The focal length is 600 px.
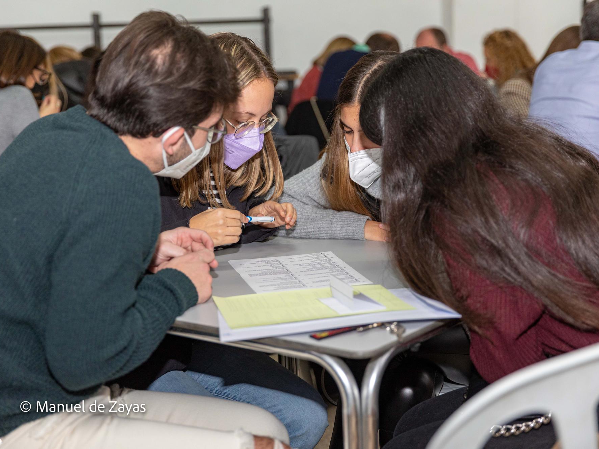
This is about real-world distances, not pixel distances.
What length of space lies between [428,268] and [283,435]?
1.44 ft

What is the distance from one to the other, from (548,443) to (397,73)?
0.68 meters

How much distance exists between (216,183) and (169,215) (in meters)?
0.15

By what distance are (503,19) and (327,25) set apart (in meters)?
1.83

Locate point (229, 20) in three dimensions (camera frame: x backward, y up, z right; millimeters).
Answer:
(-6121, 2093, -715)

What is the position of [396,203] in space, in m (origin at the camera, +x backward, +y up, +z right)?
(-1.06, 0.04, 0.17)

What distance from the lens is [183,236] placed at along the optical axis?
1.28 m

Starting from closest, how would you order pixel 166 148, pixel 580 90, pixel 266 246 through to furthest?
pixel 166 148
pixel 266 246
pixel 580 90

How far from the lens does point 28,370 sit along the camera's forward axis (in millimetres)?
902

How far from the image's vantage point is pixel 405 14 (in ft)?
20.9

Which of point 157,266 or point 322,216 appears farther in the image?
point 322,216

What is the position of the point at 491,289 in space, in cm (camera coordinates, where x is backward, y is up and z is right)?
(-93, -10, 30)

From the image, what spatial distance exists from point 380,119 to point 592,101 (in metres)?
1.55

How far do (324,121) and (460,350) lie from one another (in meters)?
1.85

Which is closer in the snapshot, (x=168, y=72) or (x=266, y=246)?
(x=168, y=72)

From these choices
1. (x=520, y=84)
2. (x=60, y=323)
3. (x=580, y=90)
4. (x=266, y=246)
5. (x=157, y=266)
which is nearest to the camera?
(x=60, y=323)

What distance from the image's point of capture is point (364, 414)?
0.94 metres

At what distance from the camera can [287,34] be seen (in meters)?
6.40

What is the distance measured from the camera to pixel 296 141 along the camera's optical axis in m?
2.44

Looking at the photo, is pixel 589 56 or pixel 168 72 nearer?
pixel 168 72

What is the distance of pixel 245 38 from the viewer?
1.60 metres

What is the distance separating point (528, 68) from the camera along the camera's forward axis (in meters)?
3.61

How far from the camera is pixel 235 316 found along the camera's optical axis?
3.27ft
